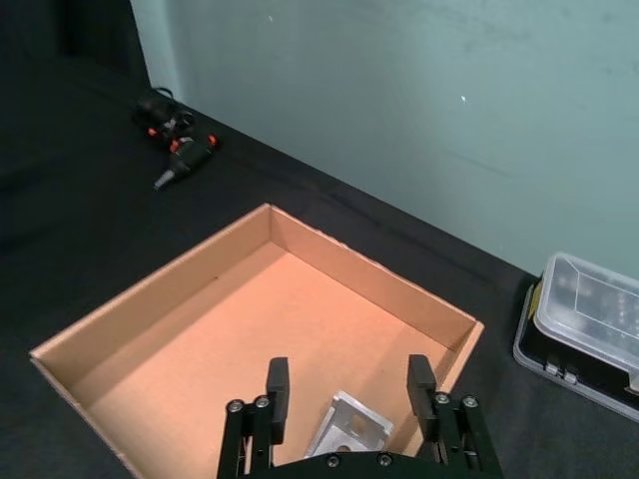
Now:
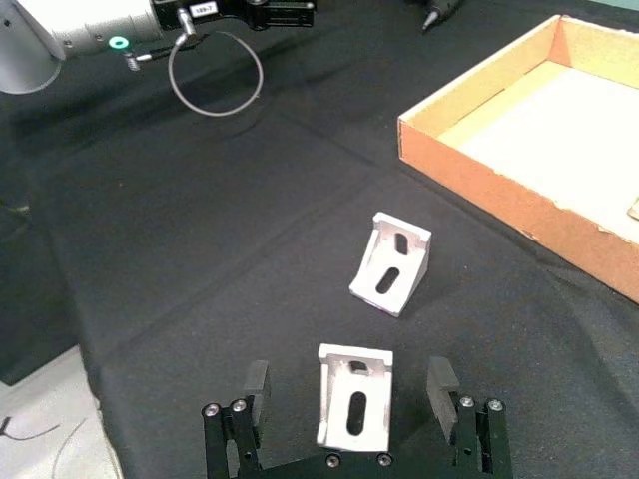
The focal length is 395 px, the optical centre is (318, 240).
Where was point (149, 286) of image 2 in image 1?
out of view
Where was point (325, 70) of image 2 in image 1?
[20, 232]
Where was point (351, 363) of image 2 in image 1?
out of view
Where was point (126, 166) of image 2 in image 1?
out of view
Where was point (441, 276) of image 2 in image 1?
out of view
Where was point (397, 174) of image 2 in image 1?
[45, 414]
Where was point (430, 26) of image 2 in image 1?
[164, 186]
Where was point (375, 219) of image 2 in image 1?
out of view
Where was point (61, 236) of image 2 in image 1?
out of view
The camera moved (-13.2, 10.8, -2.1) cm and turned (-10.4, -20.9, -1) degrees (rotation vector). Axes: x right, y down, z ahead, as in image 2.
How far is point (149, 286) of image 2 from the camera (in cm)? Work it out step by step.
Same point in image 1: out of view, so can't triangulate
Estimated depth: about 28.3 cm
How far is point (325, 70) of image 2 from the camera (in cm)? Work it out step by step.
Same point in image 1: (20, 232)
Lens distortion: small
With the camera's turn undone = (20, 232) rotated by (10.4, 20.9, 1) degrees = (201, 163)
Disparity in x = 201 - 325 = -124 px
Pixels from centre = 201 - 318 = -117 px
Depth = (focal length * move right - pixels from centre * move ahead) / disparity = (395 * (-13.2) - (-117) * (-2.1)) / (-124) = (-5214 - 245.7) / (-124) = -5459.7 / (-124) = 44.0 cm
